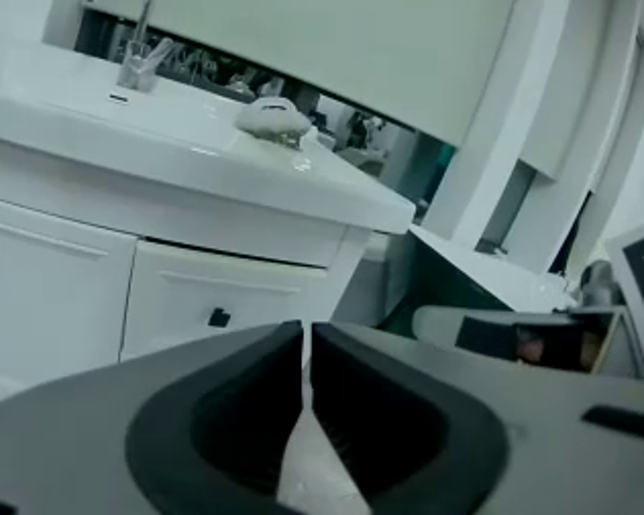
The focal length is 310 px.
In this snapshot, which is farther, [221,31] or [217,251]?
[221,31]

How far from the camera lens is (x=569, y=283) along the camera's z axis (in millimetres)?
2418

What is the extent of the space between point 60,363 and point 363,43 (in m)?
1.264

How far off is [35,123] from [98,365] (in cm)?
43.6

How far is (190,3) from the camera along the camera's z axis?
67.9 cm

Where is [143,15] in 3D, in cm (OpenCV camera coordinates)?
(-40.0, -51.4, 47.4)

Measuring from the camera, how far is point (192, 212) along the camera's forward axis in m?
0.393

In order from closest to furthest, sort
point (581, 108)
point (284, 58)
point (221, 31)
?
point (221, 31), point (284, 58), point (581, 108)

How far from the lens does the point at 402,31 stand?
0.956 meters

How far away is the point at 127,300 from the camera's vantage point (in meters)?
0.437

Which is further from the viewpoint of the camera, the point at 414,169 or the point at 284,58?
the point at 414,169

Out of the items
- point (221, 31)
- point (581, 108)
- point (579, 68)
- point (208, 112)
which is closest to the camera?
point (208, 112)

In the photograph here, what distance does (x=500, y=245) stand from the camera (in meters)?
2.202

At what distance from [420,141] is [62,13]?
5.624ft

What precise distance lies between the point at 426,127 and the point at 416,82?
0.212m

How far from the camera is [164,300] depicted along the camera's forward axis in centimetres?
44.6

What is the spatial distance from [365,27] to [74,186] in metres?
1.069

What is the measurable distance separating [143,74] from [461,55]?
1272 millimetres

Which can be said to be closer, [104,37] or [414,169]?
[104,37]

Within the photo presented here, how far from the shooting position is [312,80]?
3.149ft

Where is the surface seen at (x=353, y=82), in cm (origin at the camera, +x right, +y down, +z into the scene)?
(12.6, -64.3, 101.3)

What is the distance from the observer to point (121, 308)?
0.438 metres

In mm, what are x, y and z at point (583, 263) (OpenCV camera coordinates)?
(2286, 181, 2333)
